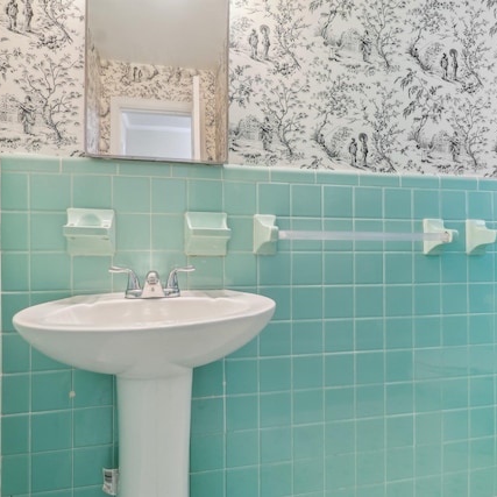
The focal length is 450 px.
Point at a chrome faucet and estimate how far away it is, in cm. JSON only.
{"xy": [151, 283], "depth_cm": 111.0}
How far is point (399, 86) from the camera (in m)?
1.365
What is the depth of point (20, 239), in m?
1.128
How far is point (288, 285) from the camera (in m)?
1.272
